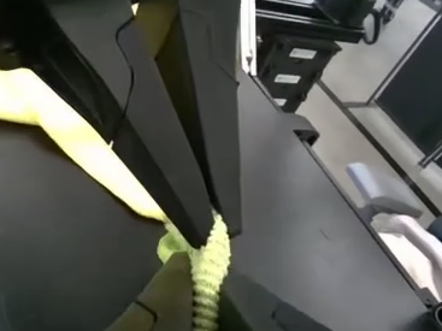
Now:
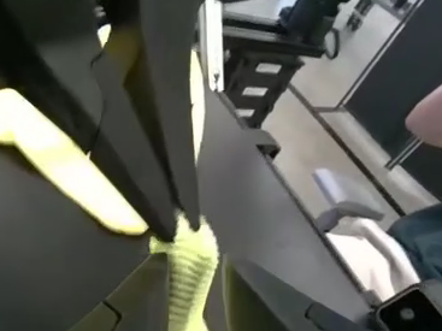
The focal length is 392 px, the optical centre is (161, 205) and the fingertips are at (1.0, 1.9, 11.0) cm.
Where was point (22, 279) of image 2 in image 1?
[45, 269]
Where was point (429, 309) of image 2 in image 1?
out of view
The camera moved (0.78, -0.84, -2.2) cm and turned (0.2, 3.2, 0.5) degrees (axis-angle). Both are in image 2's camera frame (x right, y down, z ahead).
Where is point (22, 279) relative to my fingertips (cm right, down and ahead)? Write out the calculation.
Same point in image 1: (45, 269)
Lens distortion: small
With the camera's turn undone = (45, 269) rotated by (-0.2, -3.2, -0.5) degrees = (21, 273)
Disparity in y = 273 − 279 = -6 px, too small to triangulate
Depth by eye ≈ 22.9 cm
Right of the camera = (x − centre x) × depth ÷ focal length = (22 − 161) × 22.9 ÷ 392 = -8.1 cm
Down from the camera = (y − centre y) × depth ÷ focal length = (279 − 205) × 22.9 ÷ 392 = 4.3 cm
From the fingertips = (right, down, depth) − fingertips = (-8.1, 4.3, 22.9) − (1.0, 1.9, 11.0) = (-9.1, 2.4, 11.9) cm
Between the fingers? no
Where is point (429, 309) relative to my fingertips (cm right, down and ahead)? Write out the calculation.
Same point in image 1: out of view, so can't triangulate
Depth by eye ≈ 26.0 cm
Right of the camera ≈ 18.0 cm
Down from the camera ≈ 7.0 cm
From the fingertips = (right, down, depth) − fingertips = (18.0, 7.0, 26.0) − (1.0, 1.9, 11.0) = (17.0, 5.1, 15.0) cm
Between the fingers? no
